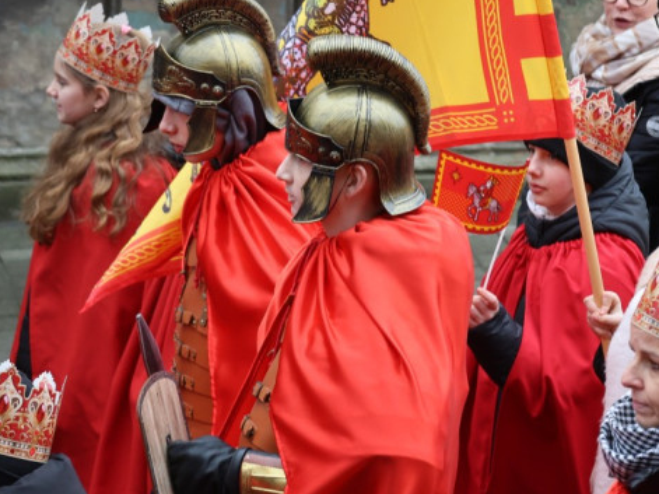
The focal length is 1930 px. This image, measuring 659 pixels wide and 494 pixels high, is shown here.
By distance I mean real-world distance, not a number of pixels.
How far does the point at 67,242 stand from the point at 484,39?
1.93 metres

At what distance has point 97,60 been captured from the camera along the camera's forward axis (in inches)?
239

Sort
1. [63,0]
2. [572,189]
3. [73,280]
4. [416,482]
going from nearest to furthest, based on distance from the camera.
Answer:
1. [416,482]
2. [572,189]
3. [73,280]
4. [63,0]

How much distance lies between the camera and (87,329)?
6100mm

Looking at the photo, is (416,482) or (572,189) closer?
(416,482)

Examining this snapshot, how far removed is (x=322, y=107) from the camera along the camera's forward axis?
4.28 m

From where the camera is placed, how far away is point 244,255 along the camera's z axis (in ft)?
17.2

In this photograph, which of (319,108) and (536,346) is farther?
(536,346)

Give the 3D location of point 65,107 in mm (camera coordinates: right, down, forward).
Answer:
(-832, -441, 6113)

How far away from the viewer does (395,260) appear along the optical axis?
4.26 meters

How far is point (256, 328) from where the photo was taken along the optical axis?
5.20 meters

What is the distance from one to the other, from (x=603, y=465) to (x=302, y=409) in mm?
1159

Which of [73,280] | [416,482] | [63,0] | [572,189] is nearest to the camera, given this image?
[416,482]

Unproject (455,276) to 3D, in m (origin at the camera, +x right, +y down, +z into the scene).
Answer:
(0.28, 0.07, 4.30)

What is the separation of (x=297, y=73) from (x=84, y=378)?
162 cm

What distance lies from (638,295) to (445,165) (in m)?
1.72

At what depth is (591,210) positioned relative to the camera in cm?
540

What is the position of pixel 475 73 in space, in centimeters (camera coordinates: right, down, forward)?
(36, -43, 473)

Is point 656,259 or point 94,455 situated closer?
point 656,259

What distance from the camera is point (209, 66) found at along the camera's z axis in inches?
208

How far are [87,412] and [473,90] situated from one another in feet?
6.65

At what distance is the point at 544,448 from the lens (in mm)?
5335

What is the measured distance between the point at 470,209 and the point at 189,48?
1022 millimetres
